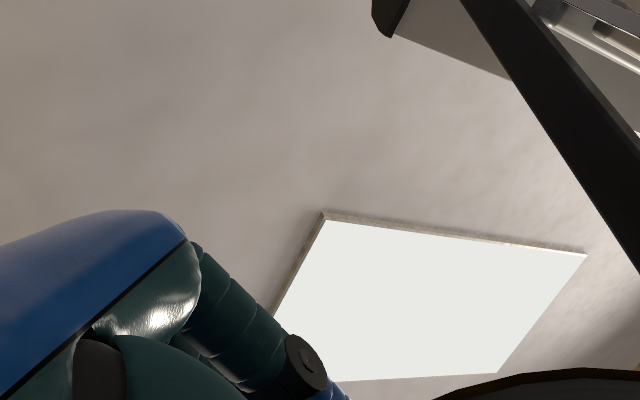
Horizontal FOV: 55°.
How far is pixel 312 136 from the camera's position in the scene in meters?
2.762

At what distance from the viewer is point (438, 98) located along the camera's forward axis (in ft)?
9.735

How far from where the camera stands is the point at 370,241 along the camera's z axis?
10.793 feet

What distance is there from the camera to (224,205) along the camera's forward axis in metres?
2.770

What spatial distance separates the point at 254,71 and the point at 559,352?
13.821 ft

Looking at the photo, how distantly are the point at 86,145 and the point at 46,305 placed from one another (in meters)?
2.394

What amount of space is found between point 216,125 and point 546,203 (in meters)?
2.366

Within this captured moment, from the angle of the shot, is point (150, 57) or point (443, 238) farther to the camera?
point (443, 238)

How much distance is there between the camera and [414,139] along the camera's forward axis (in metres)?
3.058

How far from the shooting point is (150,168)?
2489 millimetres

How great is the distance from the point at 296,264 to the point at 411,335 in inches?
49.46

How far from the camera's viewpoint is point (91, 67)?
214.8 centimetres

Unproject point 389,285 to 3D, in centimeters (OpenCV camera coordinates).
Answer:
(40.8, 50.2, 360.0)

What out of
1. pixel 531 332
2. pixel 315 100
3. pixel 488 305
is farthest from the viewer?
pixel 531 332

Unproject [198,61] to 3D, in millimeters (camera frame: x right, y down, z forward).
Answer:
(-458, -522, 2310)

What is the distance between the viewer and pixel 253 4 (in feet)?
7.463

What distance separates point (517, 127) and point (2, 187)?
2.526m

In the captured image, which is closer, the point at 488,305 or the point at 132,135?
the point at 132,135

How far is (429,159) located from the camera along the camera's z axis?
3193 mm

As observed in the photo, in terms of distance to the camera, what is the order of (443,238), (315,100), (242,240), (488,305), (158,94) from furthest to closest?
(488,305) > (443,238) > (242,240) > (315,100) > (158,94)

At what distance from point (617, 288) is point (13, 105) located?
479.3 centimetres

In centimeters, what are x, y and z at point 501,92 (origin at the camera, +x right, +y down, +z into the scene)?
(92.8, -55.0, 313.7)

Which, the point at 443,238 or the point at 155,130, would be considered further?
the point at 443,238
